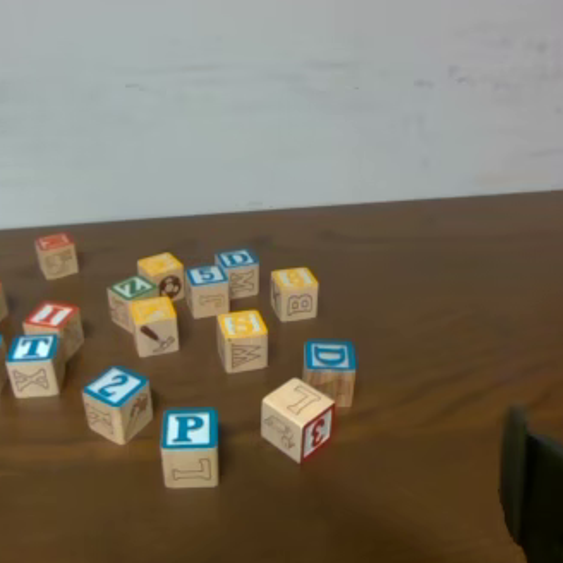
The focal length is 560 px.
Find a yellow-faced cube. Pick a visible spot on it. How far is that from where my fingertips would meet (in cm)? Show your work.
Where the fingertips would meet: at (215, 492), depth: about 9.5 cm
Yellow-faced cube: at (242, 326), depth: about 38.1 cm
Ahead = object depth - fingertip depth = 38.1 - 9.5 = 28.6 cm
Right of the fingertips: about 1.8 cm
Down from the fingertips: about -0.8 cm
Total distance = sqrt(ahead^2 + right^2 + down^2) = sqrt(28.6^2 + 1.8^2 + (-0.8)^2) = 28.7 cm
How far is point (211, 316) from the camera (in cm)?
44.6
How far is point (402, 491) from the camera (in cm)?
29.6
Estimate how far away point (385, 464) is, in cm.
31.3
